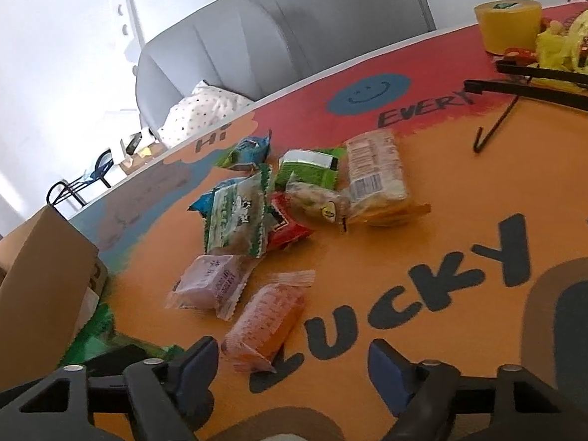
Prompt: When handing tools across in bottom-to-top image order, which of the orange packet at 267,325 or the snacks at 304,191 passes over last?
Response: the snacks

Prompt: In a mirror-image copy of this picture, where would the pink packet at 212,283 be relative to the snacks at 304,191: left or right?
Response: right

Prompt: In a mirror-image copy of this picture, where would the snacks at 304,191 be relative to the pink packet at 212,283: left or right?
Response: left

Prompt: If the picture were mirrored top-to-bottom, would the pink packet at 212,283 then sit nearer the top edge than the snacks at 304,191?
Response: yes

